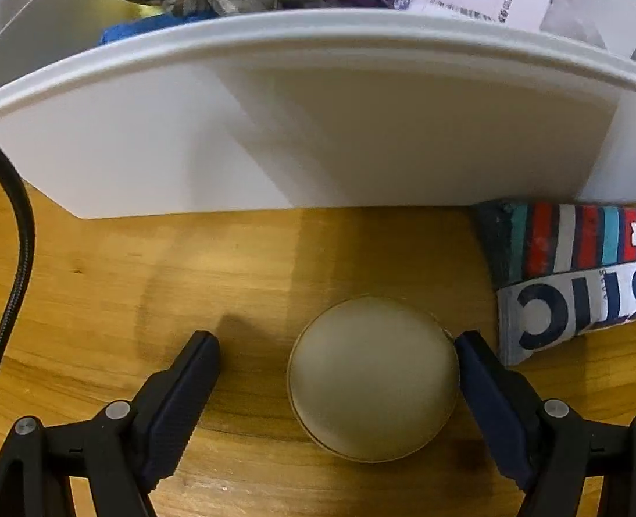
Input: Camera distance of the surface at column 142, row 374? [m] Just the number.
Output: 0.119
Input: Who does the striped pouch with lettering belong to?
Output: I can't tell from the photo who owns it.
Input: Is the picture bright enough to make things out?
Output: yes, it's well lit
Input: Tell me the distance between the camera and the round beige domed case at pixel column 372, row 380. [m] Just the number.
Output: 0.102
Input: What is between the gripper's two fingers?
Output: a round beige object
